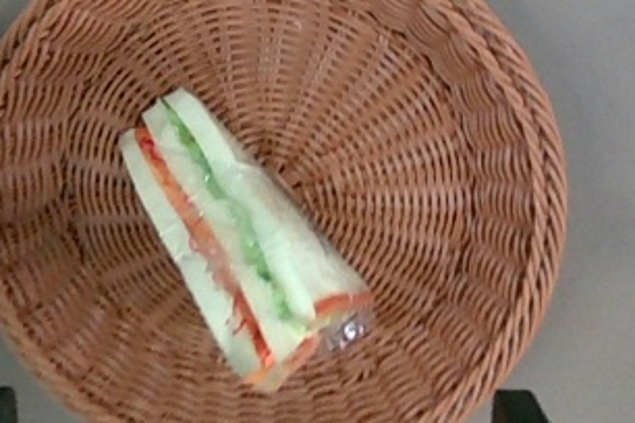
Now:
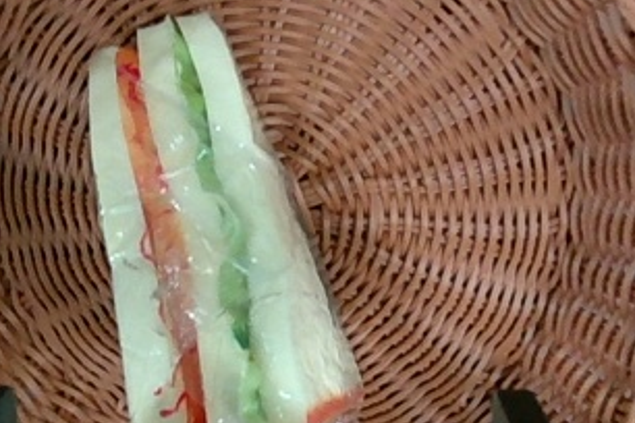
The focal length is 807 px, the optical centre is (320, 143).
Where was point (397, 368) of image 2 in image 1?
[389, 271]
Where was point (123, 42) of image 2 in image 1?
[135, 123]
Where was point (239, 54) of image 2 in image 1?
[212, 106]
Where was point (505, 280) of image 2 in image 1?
[438, 189]
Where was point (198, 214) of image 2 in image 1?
[217, 215]
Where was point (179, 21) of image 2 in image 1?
[166, 99]
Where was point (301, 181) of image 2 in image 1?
[281, 172]
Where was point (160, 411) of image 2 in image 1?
[232, 331]
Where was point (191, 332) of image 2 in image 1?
[236, 283]
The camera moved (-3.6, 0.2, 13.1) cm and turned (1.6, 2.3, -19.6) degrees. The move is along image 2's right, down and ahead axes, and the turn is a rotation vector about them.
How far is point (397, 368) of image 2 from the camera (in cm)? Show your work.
Match in image 1: (389, 271)
Lens distortion: small
With the camera's turn undone = (389, 271) rotated by (-1.6, -2.3, 19.6) degrees = (306, 304)
Disparity in x = 306 - 397 = -91 px
Pixels from centre = 306 - 320 = -14 px
Depth = (focal length * move right - pixels from centre * move ahead) / disparity = (807 * (-3.6) - (-14) * 13.1) / (-91) = (-2905.2 - (-183.4)) / (-91) = -2721.8 / (-91) = 29.9 cm
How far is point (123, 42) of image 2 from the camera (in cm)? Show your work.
Match in image 1: (135, 123)
Lens distortion: small
With the camera's turn undone = (135, 123) rotated by (-1.6, -2.3, 19.6) degrees = (115, 78)
Disparity in y = 78 - 42 = 36 px
Pixels from centre = 78 - 143 = -65 px
Depth = (focal length * move down - pixels from centre * move ahead) / disparity = (807 * 0.2 - (-65) * 13.1) / 36 = (161.4 - (-851.5)) / 36 = 1012.9 / 36 = 28.1 cm
